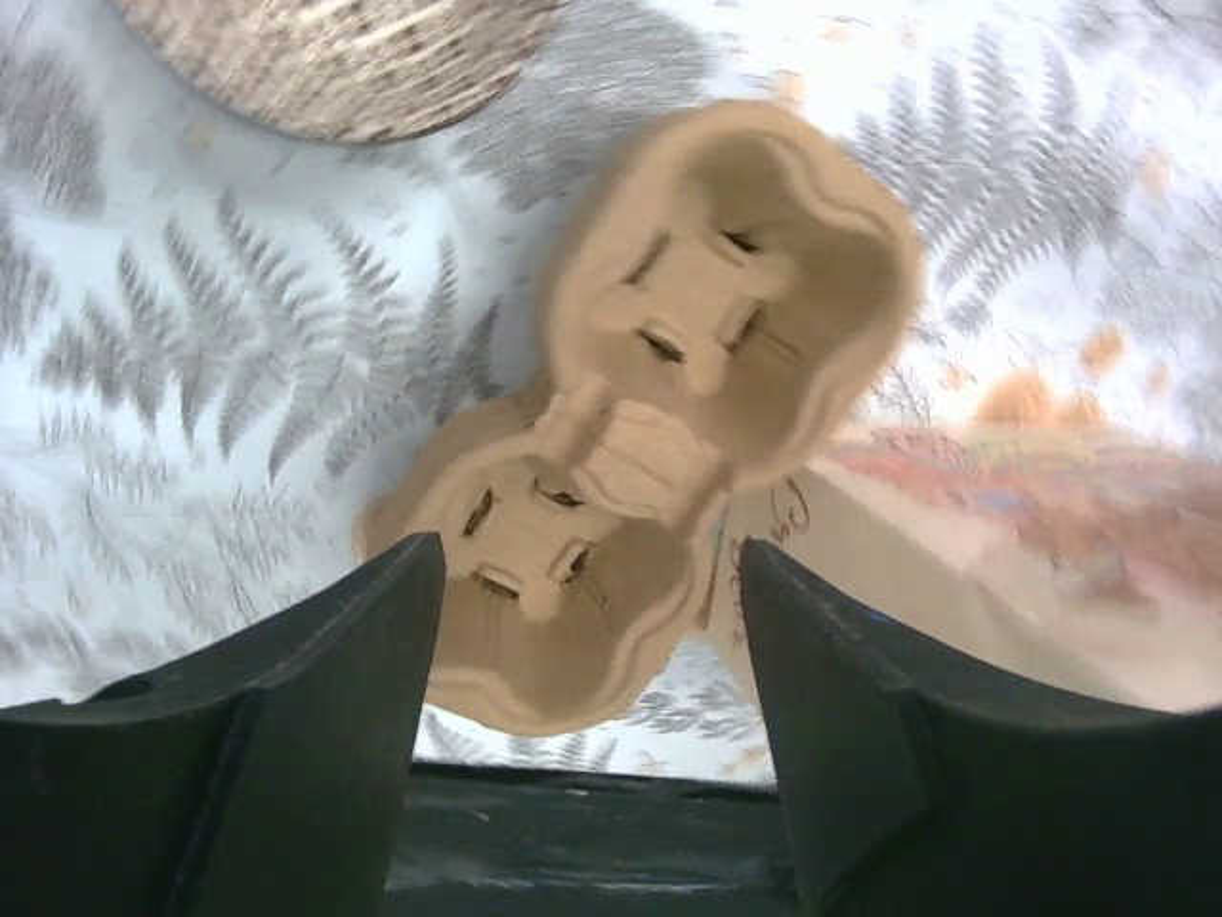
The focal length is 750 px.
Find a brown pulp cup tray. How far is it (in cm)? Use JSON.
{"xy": [732, 291], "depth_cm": 26.2}
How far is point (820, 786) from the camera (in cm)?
9.8
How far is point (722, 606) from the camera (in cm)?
34.4
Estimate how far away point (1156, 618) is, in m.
0.177
